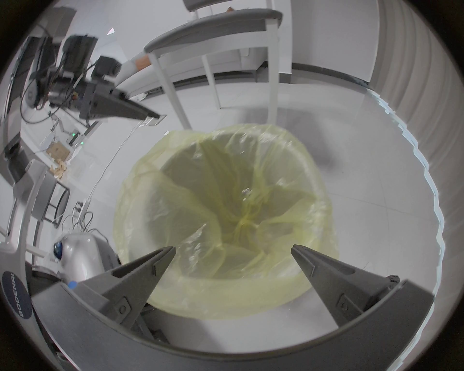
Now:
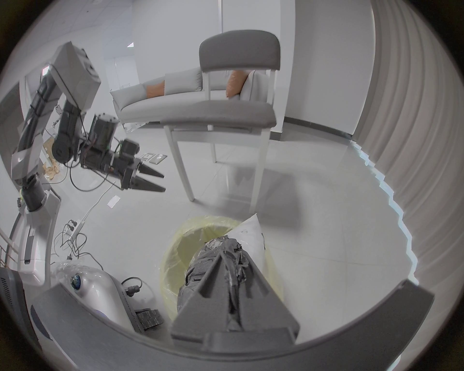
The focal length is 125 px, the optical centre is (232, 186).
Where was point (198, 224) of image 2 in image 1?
[195, 137]
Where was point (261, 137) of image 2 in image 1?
[267, 32]
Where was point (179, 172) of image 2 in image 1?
[176, 109]
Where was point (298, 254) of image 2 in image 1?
[333, 195]
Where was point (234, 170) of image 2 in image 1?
[243, 113]
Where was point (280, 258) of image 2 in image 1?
hidden
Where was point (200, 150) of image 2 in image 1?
[202, 101]
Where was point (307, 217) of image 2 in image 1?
[336, 153]
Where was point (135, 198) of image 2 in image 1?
[136, 160]
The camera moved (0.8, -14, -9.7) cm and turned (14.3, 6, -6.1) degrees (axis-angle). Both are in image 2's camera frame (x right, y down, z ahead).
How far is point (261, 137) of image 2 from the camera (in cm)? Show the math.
In image 1: (267, 32)
Lens distortion: too large to triangulate
Depth ≈ 33.7 cm
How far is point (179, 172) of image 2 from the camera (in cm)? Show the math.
In image 1: (176, 109)
Lens distortion: too large to triangulate
Depth ≈ 53.0 cm
